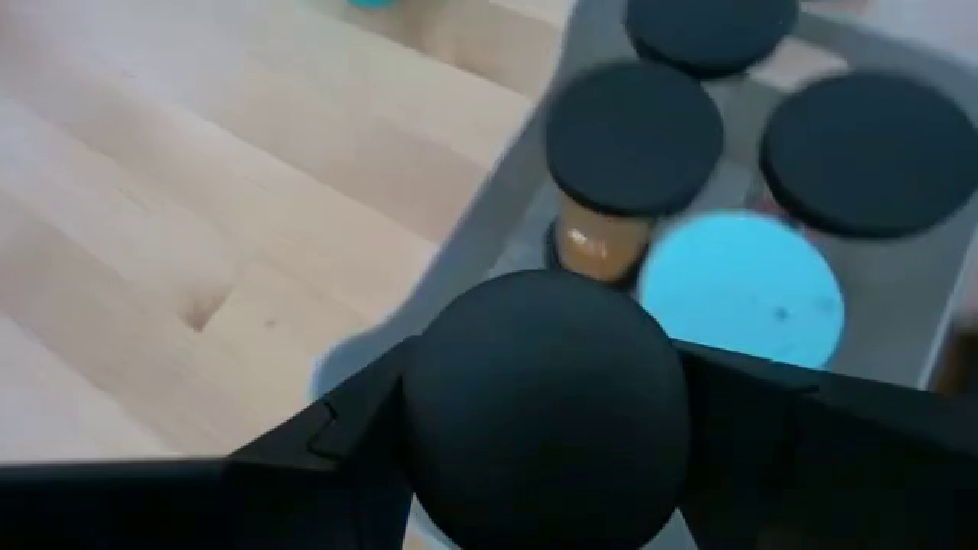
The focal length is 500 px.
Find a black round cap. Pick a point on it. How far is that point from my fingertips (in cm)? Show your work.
Where the fingertips would meet: at (535, 358), depth: about 10.9 cm
Black round cap: at (547, 414), depth: about 7.5 cm
Ahead = object depth - fingertip depth = 7.5 - 10.9 = -3.4 cm
Right of the fingertips: about -0.1 cm
Down from the fingertips: about 0.3 cm
Straight-line distance = sqrt(ahead^2 + right^2 + down^2) = sqrt((-3.4)^2 + (-0.1)^2 + 0.3^2) = 3.4 cm
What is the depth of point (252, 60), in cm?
29.4
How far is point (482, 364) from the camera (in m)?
0.079
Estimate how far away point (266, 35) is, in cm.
29.9
